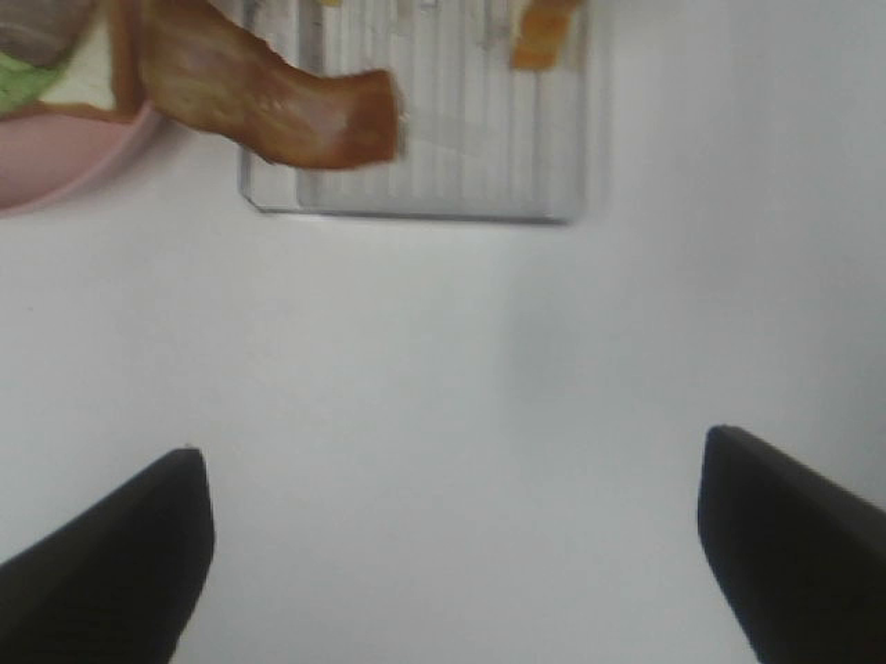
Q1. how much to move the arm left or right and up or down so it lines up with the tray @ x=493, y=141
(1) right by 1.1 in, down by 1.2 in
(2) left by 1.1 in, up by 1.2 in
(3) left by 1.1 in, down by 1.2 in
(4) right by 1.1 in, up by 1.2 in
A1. 4

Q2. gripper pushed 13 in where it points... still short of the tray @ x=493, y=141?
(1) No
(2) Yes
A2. 1

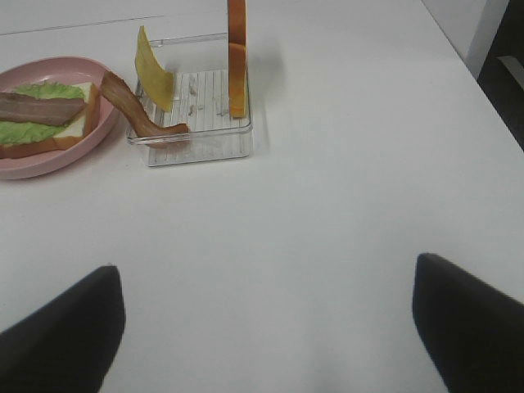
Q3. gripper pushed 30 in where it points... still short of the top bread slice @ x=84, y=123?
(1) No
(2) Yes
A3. 1

